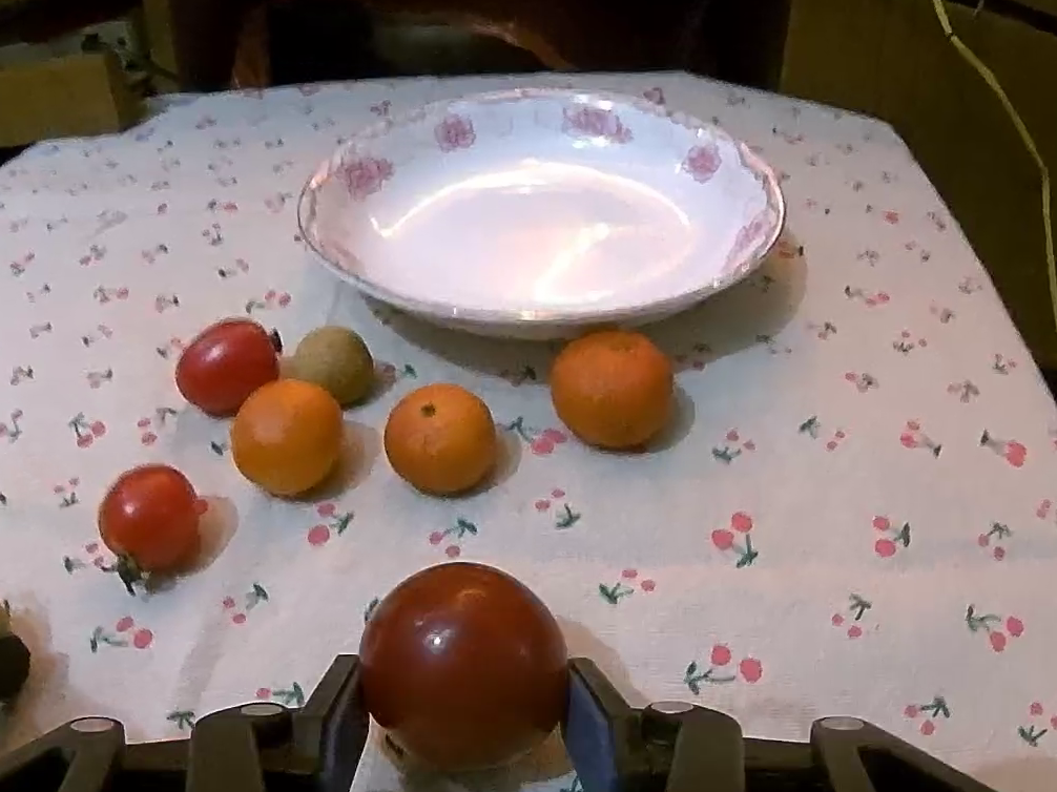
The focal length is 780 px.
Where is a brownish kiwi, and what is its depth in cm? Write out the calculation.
Location: (336, 365)
Opposite edges: (297, 343), (376, 383)
Size in the image = √((376 − 297)² + (383 − 343)²) = 89 px
True size ≈ 2.9 cm
Depth = focal length × true size ÷ size in the image = 780 × 2.9 ÷ 89 = 25.4 cm
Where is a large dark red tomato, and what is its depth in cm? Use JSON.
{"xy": [461, 660], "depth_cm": 12.5}
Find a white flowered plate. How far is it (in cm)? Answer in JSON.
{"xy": [360, 175], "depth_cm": 30.7}
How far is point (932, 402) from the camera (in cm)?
22.9
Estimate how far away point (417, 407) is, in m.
0.211
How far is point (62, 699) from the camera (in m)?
0.181
